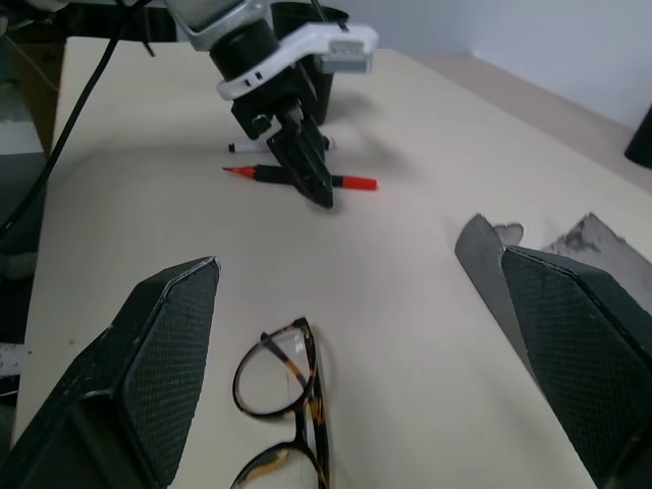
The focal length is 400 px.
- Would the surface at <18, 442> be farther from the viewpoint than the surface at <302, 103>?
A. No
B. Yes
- A
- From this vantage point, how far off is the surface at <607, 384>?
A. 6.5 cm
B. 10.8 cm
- A
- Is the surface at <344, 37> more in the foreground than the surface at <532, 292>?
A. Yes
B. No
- B
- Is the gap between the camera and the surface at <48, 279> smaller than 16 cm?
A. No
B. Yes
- A
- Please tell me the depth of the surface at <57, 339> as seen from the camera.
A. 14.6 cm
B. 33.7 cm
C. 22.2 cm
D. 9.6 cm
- C
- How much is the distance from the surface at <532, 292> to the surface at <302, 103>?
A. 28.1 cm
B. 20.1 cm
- A
